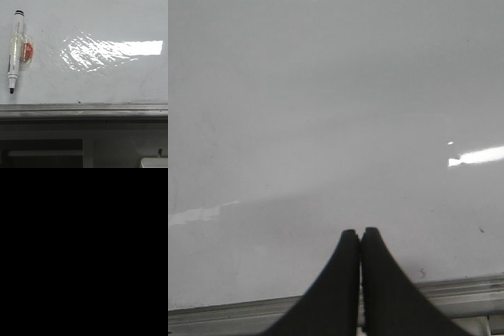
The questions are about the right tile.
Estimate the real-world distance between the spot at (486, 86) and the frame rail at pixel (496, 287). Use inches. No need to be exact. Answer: 4 in
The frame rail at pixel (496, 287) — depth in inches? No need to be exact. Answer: 7 in
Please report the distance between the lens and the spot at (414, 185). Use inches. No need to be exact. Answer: 8 in
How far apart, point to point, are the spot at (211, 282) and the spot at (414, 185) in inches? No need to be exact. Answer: 6 in
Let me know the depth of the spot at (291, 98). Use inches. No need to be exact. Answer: 8 in
